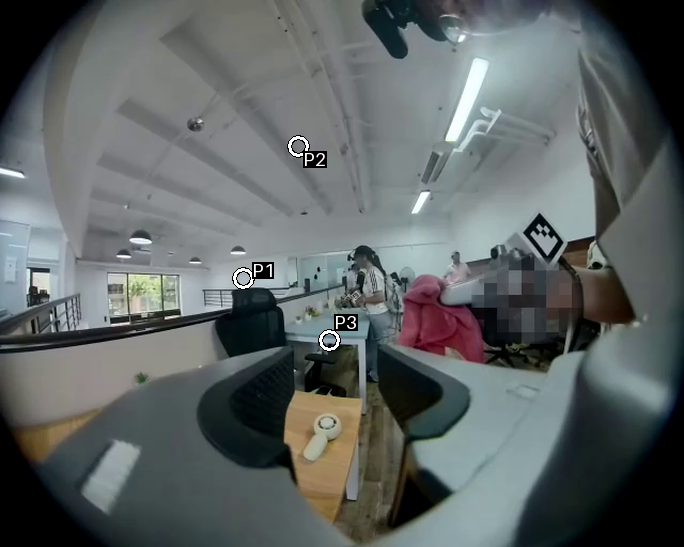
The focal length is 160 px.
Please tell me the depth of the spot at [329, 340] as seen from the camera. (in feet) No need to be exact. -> 4 feet
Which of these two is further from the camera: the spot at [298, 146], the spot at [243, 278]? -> the spot at [243, 278]
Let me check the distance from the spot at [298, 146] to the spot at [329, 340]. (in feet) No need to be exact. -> 11 feet
